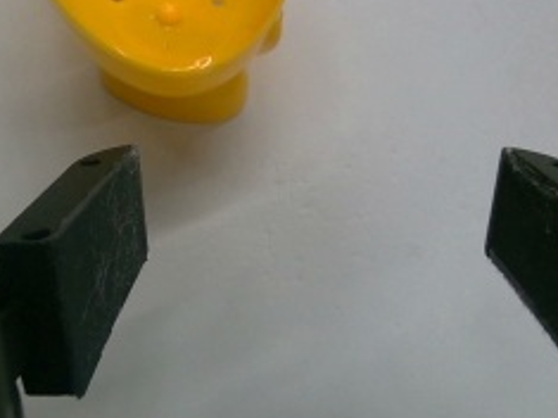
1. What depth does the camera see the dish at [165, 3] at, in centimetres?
15.6 centimeters
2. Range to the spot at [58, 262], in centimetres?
7.3 centimeters
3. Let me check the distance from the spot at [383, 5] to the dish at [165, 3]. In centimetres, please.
10.1 centimeters
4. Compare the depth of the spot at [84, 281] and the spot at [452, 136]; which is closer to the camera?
the spot at [84, 281]
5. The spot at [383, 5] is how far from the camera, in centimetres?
21.4 centimeters
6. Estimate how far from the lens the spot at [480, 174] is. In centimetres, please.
18.8 centimeters
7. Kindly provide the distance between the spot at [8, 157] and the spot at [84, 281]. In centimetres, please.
9.2 centimeters
